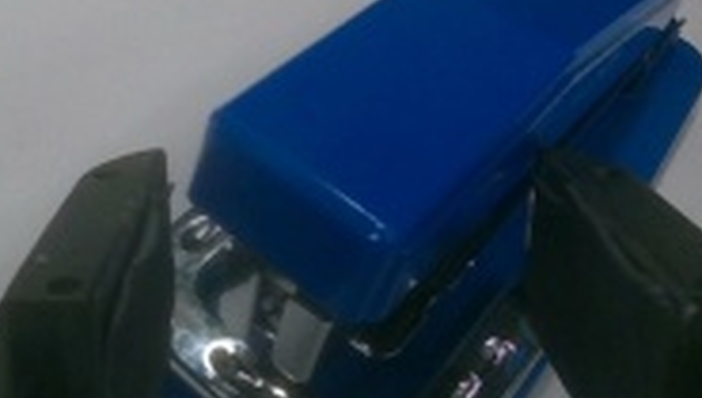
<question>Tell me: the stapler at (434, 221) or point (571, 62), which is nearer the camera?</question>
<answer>The stapler at (434, 221)</answer>
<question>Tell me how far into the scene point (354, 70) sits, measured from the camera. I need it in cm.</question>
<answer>7.9 cm</answer>
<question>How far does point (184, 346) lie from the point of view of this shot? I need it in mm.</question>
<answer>98 mm</answer>
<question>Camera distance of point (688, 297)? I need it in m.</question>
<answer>0.070 m</answer>
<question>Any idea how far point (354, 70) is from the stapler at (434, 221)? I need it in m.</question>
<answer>0.018 m</answer>
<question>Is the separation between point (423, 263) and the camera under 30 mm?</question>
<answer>No</answer>
